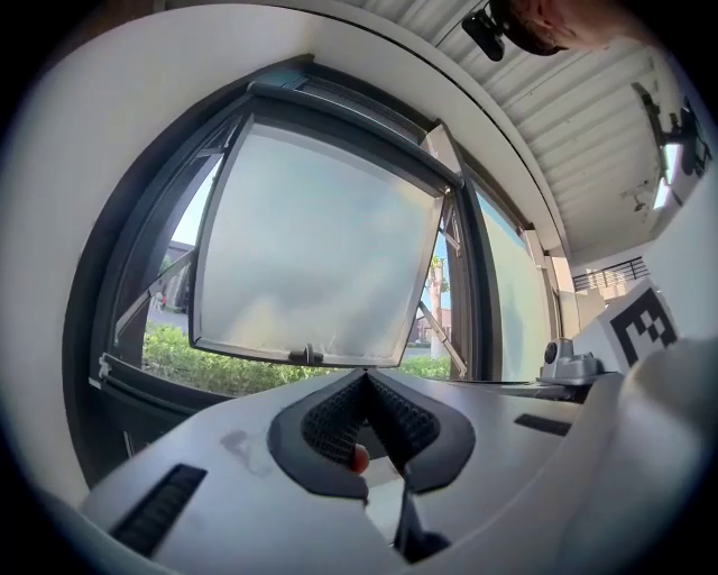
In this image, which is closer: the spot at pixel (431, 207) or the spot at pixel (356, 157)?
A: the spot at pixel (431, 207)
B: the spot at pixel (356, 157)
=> B
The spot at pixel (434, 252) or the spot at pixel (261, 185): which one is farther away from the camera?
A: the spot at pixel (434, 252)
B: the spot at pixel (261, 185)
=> A
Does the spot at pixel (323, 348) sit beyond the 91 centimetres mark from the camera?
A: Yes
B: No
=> B
